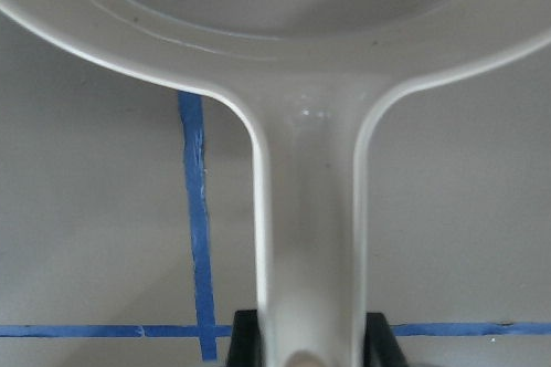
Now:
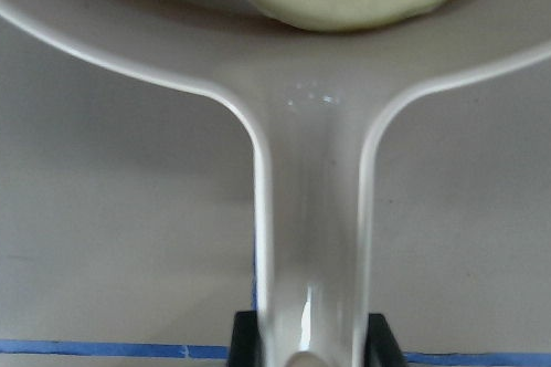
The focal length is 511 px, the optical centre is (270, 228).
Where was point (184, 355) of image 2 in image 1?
[141, 334]
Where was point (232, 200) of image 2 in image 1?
[169, 198]
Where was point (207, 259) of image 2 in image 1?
[152, 249]
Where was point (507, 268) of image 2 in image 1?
[411, 248]
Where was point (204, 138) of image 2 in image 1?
[141, 147]
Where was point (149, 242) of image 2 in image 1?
[102, 236]
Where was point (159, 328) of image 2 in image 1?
[117, 311]
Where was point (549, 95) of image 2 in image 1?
[427, 101]
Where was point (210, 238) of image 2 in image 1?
[154, 231]
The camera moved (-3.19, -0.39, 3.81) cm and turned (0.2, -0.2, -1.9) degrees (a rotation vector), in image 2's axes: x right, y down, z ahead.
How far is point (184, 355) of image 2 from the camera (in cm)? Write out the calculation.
Match in image 1: (141, 334)
Lens distortion: small
Without the rotation = (141, 334) rotated by (-0.2, 0.2, 1.9) degrees = (139, 331)
Shift in x = 139 - 184 = -45 px
Pixels from centre = 139 - 270 = -131 px
Depth = (focal length * move right - pixels from centre * move ahead) / shift = (511 * (-3.19) - (-131) * 3.81) / (-45) = (-1630.09 - (-499.11)) / (-45) = -1130.98 / (-45) = 25.1 cm
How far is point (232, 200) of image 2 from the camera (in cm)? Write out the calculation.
Match in image 1: (169, 198)
Lens distortion: small
Without the rotation = (169, 198) rotated by (-0.2, 0.2, 1.9) degrees = (172, 197)
Shift in x = 172 - 232 = -60 px
Pixels from centre = 172 - 270 = -98 px
Depth = (focal length * move right - pixels from centre * move ahead) / shift = (511 * (-3.19) - (-98) * 3.81) / (-60) = (-1630.09 - (-373.38)) / (-60) = -1256.71 / (-60) = 20.9 cm
